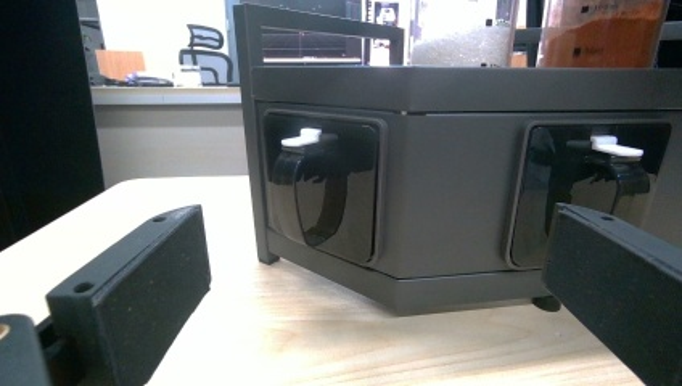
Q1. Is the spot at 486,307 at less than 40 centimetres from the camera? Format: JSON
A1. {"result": true}

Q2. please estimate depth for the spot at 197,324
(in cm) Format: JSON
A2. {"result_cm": 22.0}

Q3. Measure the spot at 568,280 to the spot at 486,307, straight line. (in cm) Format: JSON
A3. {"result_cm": 17.6}

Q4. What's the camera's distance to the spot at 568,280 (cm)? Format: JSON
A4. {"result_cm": 8.5}

